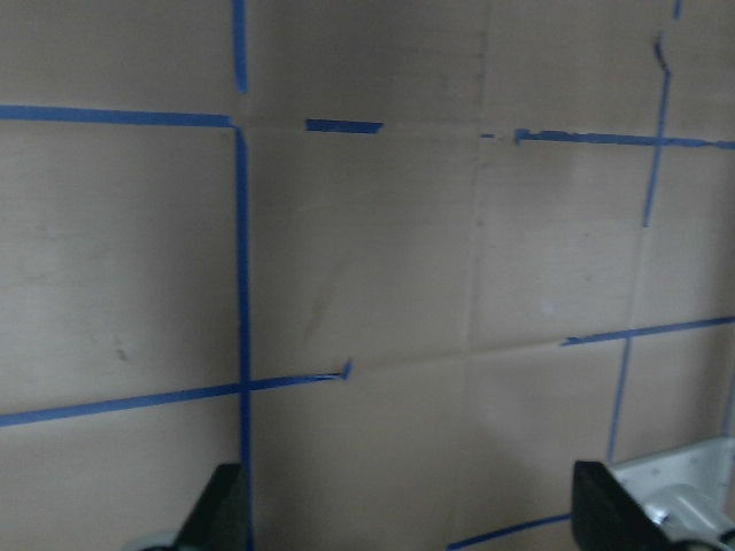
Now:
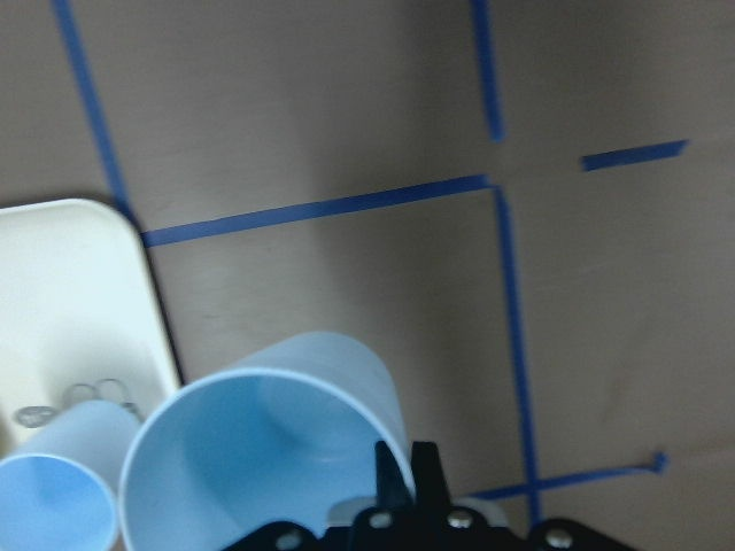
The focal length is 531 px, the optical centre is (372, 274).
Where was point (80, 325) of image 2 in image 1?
out of view
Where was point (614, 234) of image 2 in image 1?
[325, 185]
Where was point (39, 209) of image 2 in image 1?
out of view
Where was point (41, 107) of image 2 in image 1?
out of view
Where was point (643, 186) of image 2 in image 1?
[348, 153]
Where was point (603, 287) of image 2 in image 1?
[314, 225]
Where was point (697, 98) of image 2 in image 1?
[389, 99]
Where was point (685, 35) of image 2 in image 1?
[383, 52]
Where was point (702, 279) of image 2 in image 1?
[386, 233]
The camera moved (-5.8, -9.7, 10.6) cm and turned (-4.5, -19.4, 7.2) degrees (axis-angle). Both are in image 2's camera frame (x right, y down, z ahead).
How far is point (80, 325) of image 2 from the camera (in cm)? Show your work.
Match in image 1: out of view, so can't triangulate
Estimated depth: about 34.2 cm
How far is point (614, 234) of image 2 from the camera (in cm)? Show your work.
Match in image 1: (325, 185)
Lens distortion: small
Without the rotation = (325, 185) rotated by (4.5, 19.4, -7.2) degrees = (494, 134)
Parallax in x = 494 - 614 = -120 px
Pixels from centre = 494 - 372 = 122 px
Depth = (focal length * move right - pixels from centre * move ahead) / parallax = (531 * (-5.8) - 122 * 10.6) / (-120) = (-3079.8 - 1293.2) / (-120) = -4373 / (-120) = 36.4 cm
